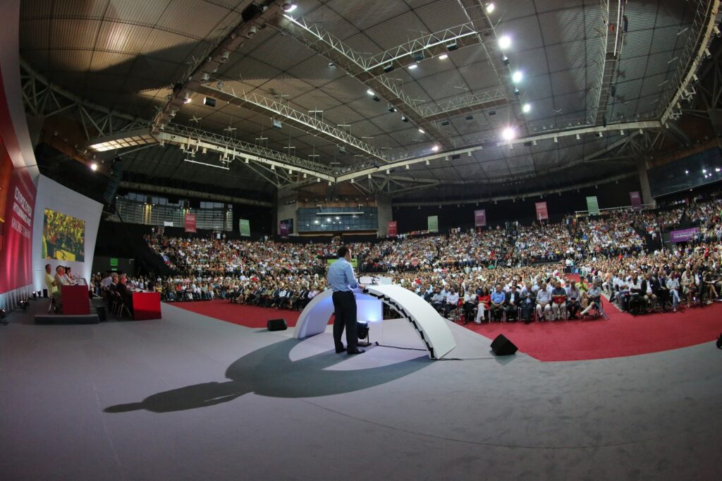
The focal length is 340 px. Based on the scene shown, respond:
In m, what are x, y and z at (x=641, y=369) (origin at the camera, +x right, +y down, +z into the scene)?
(2.99, 1.38, 3.64)

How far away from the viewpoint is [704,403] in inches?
98.3

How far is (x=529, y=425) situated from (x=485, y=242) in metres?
30.4

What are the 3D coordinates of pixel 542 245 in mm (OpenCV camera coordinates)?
(14412, 364, 27188)

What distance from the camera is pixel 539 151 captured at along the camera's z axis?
25906 millimetres

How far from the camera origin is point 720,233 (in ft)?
56.0

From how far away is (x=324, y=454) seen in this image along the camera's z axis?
207 centimetres

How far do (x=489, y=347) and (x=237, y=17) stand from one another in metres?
13.3

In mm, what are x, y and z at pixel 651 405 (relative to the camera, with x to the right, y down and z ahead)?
(2212, 1261, 2611)

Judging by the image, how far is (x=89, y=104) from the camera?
1788 cm

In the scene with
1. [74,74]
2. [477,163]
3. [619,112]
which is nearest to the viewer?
[74,74]

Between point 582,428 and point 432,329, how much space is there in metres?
2.62

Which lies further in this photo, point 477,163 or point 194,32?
point 477,163

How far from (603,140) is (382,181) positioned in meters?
18.3

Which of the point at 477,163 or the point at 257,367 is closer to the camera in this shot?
the point at 257,367

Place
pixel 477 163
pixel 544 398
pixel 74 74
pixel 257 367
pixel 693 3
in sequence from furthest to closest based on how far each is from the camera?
1. pixel 477 163
2. pixel 74 74
3. pixel 693 3
4. pixel 257 367
5. pixel 544 398

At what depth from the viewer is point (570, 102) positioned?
1877cm

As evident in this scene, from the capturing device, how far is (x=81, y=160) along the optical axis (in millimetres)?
19172

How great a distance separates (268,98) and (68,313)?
13.4 metres

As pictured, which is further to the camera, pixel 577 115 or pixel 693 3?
pixel 577 115

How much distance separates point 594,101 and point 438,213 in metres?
21.0

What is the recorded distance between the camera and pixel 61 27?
39.1ft

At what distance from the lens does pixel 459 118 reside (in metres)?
20.3
